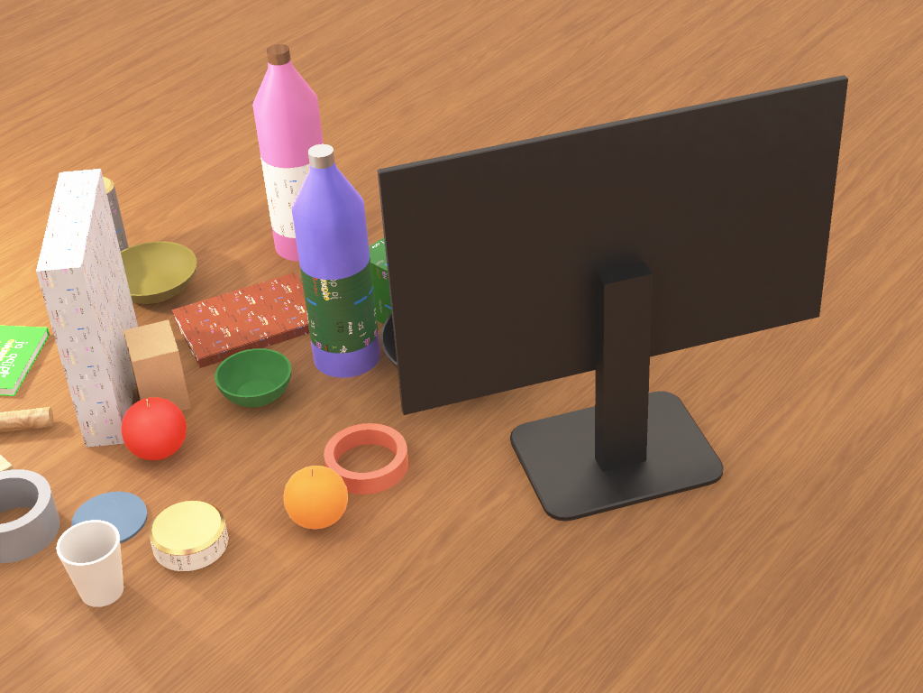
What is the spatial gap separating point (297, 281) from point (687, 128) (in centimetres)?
72.4

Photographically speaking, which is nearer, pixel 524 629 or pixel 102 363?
pixel 524 629

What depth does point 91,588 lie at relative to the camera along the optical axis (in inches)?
62.99

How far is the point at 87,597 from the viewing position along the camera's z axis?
161.4cm

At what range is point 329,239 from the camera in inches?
70.10

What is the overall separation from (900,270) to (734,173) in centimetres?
56.7

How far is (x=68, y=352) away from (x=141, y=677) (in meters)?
0.410

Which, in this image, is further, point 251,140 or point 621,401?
point 251,140

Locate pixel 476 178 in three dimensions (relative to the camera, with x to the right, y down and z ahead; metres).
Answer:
(0.015, -0.167, 1.474)

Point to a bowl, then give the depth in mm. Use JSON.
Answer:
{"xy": [253, 377], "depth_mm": 1913}

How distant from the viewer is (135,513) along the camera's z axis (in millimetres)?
1730

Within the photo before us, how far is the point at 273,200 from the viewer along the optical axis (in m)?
2.076

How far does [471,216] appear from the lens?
4.919 ft

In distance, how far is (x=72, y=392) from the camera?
1.777m

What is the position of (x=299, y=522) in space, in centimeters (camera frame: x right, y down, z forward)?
(-18.2, 19.7, 167.3)

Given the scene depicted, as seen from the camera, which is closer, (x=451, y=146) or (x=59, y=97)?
(x=451, y=146)

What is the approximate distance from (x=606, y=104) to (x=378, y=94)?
384mm

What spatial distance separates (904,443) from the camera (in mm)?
1761
